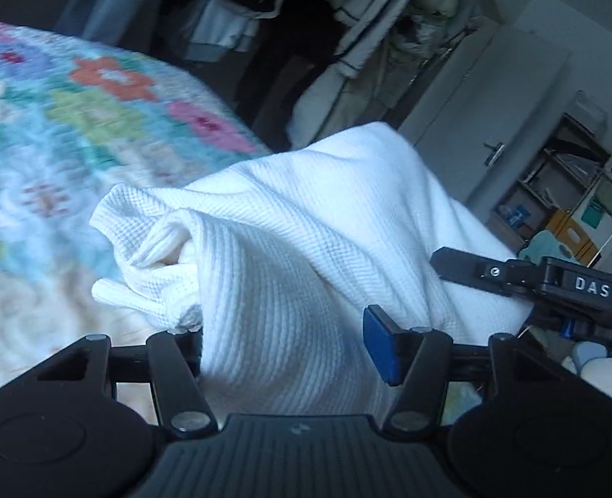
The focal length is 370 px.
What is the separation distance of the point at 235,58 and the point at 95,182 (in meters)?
1.062

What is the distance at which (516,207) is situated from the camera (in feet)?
7.804

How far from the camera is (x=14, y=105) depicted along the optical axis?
325 millimetres

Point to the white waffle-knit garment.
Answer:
[293,237]

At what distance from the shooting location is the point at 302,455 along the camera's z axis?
0.182 ft

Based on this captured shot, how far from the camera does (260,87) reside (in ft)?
4.409

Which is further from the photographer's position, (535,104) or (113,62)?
(535,104)

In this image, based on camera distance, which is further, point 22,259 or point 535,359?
point 22,259

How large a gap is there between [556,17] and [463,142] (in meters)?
1.358

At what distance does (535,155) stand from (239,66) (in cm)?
212.0

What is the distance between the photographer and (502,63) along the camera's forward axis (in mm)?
2344

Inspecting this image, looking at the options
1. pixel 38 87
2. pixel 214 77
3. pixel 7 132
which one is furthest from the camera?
pixel 214 77

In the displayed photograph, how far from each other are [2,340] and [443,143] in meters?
2.945

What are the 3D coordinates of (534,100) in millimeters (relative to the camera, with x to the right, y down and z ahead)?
(1624, -1020, 2154)

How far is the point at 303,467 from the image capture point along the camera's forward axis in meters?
0.053

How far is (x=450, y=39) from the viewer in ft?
4.960

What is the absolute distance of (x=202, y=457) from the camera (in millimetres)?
53

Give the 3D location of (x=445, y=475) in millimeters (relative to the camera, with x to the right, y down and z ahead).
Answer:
(23, 37, 50)
